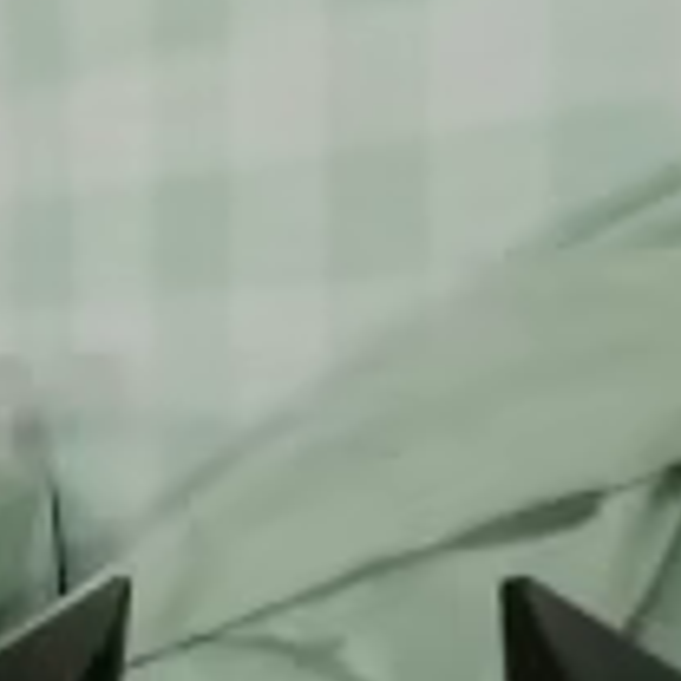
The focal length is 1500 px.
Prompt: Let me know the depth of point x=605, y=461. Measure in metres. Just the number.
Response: 0.388

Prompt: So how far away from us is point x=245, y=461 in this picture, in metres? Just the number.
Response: 0.476

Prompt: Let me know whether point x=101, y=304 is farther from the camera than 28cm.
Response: yep

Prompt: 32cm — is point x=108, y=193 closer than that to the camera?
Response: nope

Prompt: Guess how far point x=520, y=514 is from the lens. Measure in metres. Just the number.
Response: 0.407

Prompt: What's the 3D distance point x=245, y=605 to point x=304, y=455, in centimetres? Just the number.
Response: 5.2

